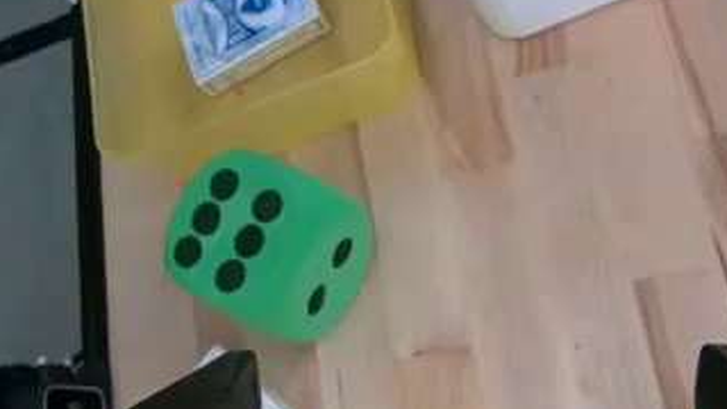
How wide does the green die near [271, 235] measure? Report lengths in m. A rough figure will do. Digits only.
0.10

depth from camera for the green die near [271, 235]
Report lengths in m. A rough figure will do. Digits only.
0.35

